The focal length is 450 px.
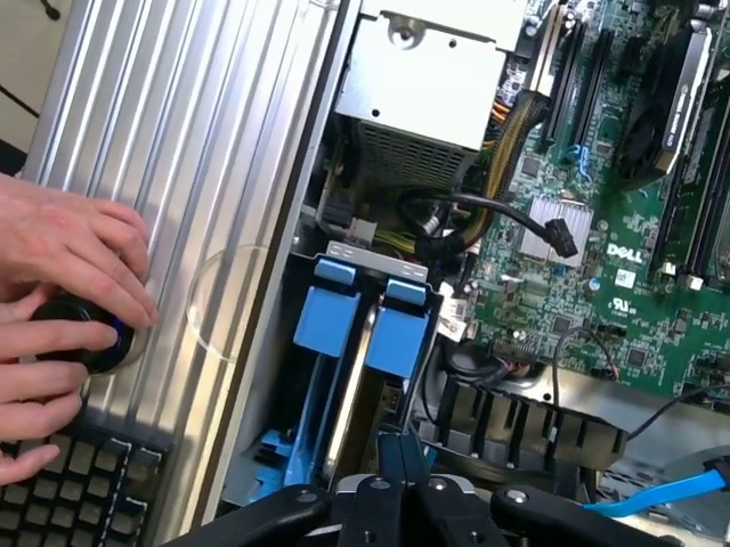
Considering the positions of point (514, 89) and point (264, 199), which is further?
point (264, 199)

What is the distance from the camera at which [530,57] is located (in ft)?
1.09

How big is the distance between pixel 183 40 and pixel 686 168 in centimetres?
40.5

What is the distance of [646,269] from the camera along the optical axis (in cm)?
33.0

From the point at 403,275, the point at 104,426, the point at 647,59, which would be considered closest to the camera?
the point at 403,275

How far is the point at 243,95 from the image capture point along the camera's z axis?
1.208ft

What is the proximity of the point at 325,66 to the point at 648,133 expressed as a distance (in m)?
0.22

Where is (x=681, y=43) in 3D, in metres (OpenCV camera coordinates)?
(0.195, -0.145, 0.273)

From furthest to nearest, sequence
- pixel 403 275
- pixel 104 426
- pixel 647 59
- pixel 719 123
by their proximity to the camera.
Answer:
pixel 104 426, pixel 647 59, pixel 719 123, pixel 403 275

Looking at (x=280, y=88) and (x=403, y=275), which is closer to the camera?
(x=403, y=275)

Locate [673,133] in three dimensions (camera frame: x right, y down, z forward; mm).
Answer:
(182, -85, 260)

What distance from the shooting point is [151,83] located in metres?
0.37

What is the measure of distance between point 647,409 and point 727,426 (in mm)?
60

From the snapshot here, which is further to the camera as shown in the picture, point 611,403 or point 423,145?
point 611,403

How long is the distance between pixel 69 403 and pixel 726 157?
1.621 ft

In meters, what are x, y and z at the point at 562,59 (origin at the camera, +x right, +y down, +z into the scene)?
(0.148, -0.163, 0.330)

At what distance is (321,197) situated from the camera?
20.9cm

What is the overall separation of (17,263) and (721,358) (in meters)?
0.49

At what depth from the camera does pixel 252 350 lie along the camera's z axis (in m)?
0.18

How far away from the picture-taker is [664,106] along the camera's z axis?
270mm

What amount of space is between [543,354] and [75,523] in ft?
1.19

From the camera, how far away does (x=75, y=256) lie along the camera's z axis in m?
0.29

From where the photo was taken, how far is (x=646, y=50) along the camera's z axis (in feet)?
1.08
